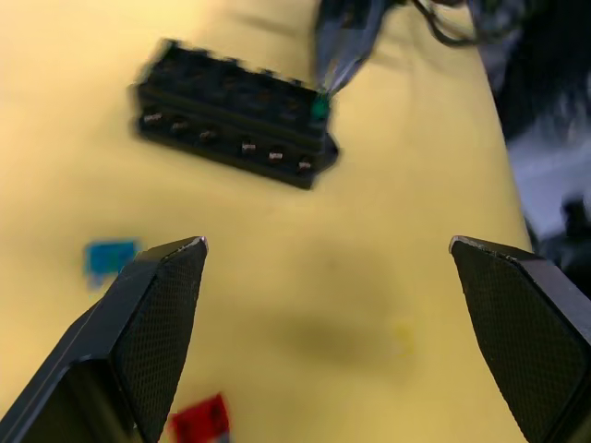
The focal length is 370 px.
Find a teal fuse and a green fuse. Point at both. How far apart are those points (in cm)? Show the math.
Teal fuse: at (109, 256), depth ≈ 14.5 cm
Green fuse: at (320, 106), depth ≈ 17.5 cm
Offset in the image plane ≈ 11.0 cm
Depth offset = 17.5 - 14.5 = 3.0 cm
Distance = sqrt(offset in the image plane^2 + depth offset^2) = sqrt(11.0^2 + 3.0^2) = 11.4 cm
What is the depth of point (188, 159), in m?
0.188
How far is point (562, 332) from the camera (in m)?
0.061
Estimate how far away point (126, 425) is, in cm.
6.3
